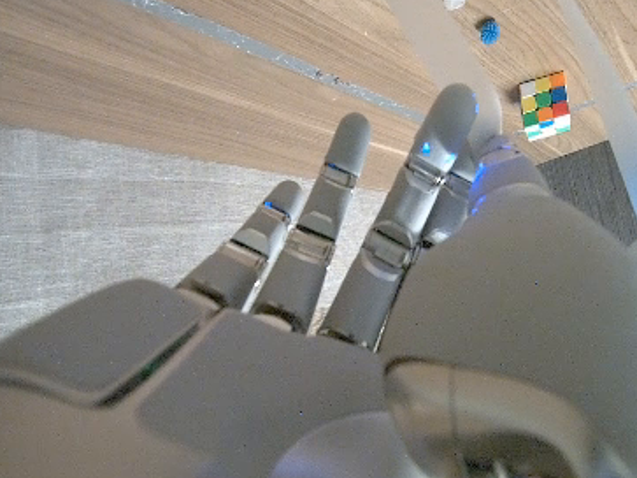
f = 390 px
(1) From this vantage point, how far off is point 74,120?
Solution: Close to 19.8in.
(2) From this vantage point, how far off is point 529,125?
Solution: Close to 18.3in.
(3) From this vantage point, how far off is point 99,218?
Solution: Close to 21.2in.
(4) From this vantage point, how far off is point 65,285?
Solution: Close to 19.8in.
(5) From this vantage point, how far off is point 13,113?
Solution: Close to 19.0in.
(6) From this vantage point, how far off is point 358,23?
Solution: Close to 14.2in.
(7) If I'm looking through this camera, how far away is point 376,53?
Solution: The camera is 15.9in from point 376,53.
